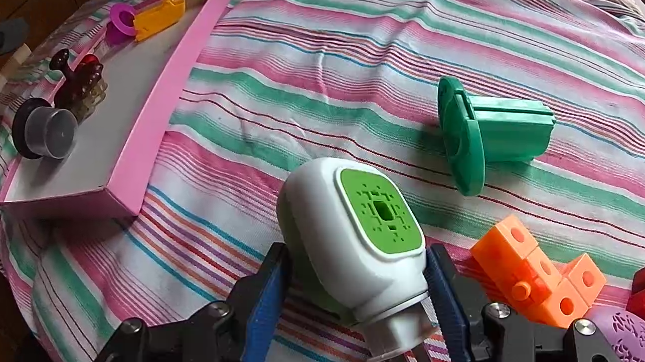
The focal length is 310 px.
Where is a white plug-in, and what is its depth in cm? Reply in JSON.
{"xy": [354, 239], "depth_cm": 9.2}
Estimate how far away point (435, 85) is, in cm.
20.0
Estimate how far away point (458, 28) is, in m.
0.241
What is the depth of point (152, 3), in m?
0.290
